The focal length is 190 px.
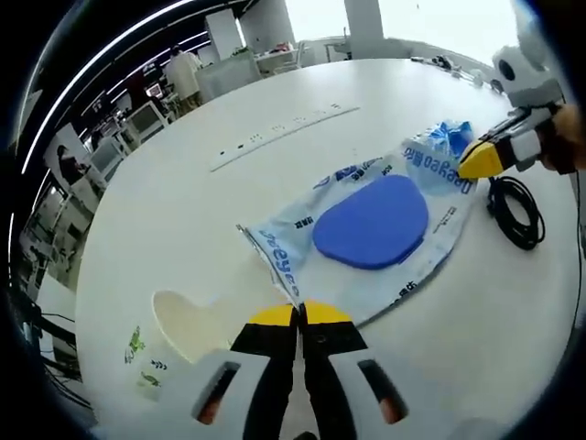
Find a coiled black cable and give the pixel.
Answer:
(515, 211)

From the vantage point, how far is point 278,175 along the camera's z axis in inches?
8.89

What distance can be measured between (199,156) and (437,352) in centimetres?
42.1

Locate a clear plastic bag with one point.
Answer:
(302,228)

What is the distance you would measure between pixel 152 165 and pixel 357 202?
0.48 meters

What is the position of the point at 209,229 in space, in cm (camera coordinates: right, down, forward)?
(-9.9, 1.3, 19.5)

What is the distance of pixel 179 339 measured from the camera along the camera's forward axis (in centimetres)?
7.6

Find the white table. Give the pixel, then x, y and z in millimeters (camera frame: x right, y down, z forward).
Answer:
[184,184], at (-182, -52, 265)

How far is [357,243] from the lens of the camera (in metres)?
0.14

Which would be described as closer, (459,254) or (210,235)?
(459,254)

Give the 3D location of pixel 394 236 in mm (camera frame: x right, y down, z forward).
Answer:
(74, 15, 137)

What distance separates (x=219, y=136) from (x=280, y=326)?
380 millimetres

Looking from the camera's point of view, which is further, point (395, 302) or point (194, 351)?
point (395, 302)

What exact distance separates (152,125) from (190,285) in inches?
97.46

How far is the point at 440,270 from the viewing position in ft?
0.40

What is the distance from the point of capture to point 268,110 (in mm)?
379

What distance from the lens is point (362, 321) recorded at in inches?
4.32

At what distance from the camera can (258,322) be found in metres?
0.08

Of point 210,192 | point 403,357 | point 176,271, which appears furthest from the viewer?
point 210,192

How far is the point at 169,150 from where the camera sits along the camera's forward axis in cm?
39.0

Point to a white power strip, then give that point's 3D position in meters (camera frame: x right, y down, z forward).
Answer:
[283,132], at (-0.026, -0.139, 0.293)
